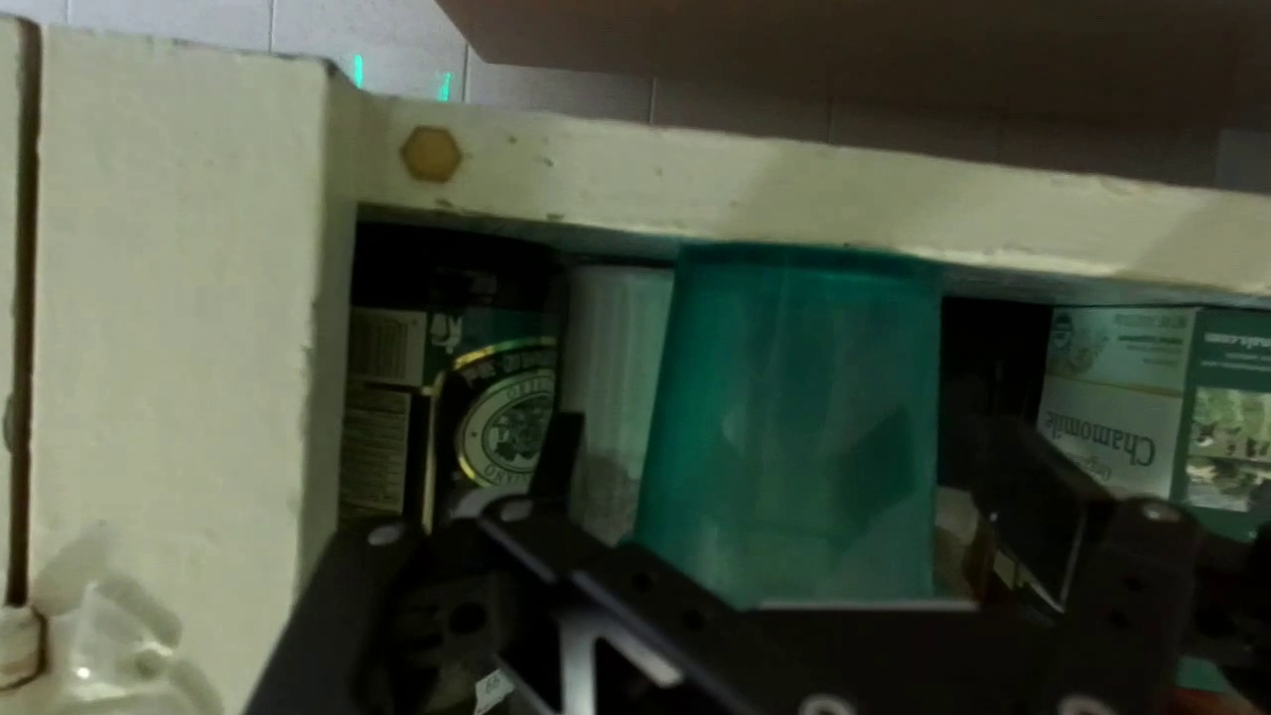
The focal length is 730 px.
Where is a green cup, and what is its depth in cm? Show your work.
Pixel: (794, 388)
Opposite edges: (651, 423), (936, 430)
Span in the image = sqrt((936 - 651)^2 + (430 - 423)^2) = 285 px
True span: about 6.8 cm
Depth = focal length * true span / span in the image = 730 * 6.8 / 285 = 17.4 cm
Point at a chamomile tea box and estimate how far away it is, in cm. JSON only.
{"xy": [1122, 397], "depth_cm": 23.6}
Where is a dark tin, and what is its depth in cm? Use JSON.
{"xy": [506, 428], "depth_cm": 20.0}
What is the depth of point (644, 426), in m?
0.229
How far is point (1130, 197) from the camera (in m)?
0.159
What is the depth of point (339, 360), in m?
0.142
